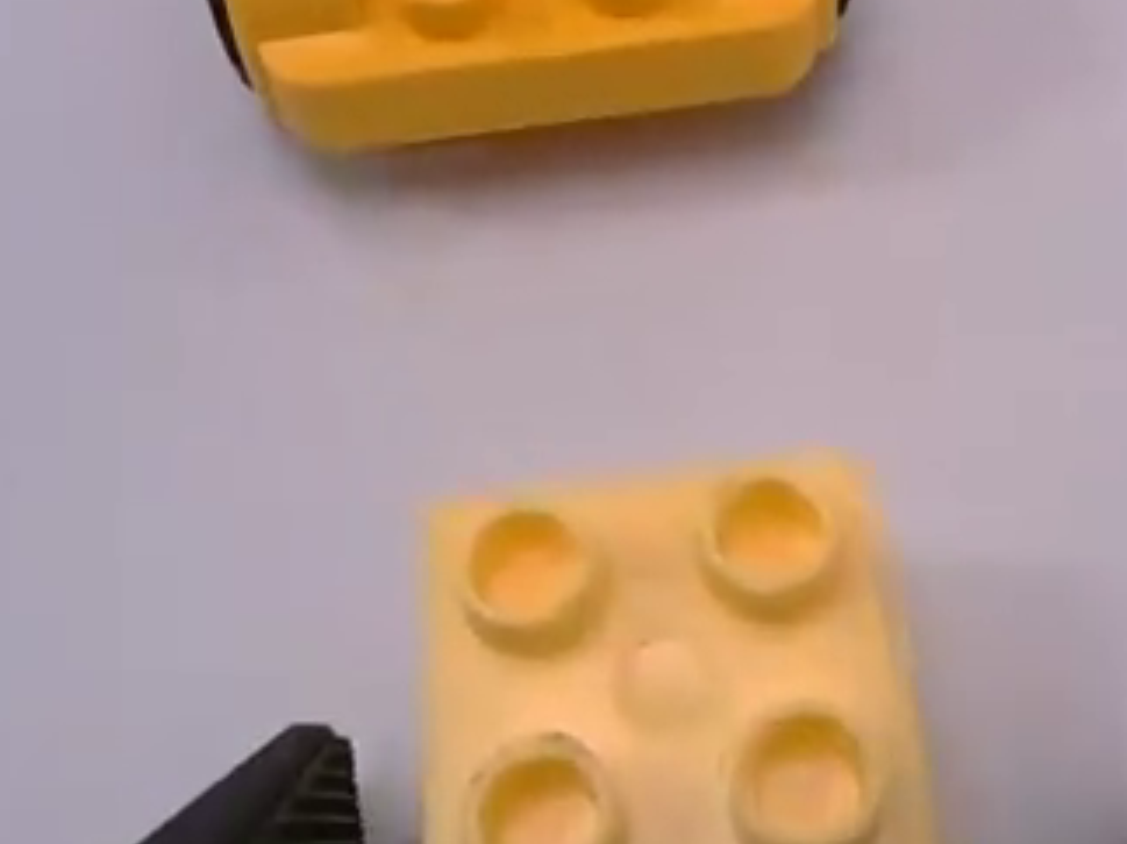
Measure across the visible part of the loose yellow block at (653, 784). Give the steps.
Actual size: about 3.1 cm
Edge pixels: (423, 784), (929, 784)
Size in the image = 929 - 423 = 506 px
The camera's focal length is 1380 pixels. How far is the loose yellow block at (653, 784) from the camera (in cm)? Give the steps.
Distance = focal length * actual size / size in the image = 1380 * 3.1 / 506 = 8.5 cm
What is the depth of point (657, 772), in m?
0.08
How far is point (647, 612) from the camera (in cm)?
9.0
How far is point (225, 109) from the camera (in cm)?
14.5
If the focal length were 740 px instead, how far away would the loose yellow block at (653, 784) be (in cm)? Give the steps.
Distance = focal length * actual size / size in the image = 740 * 3.1 / 506 = 4.5 cm
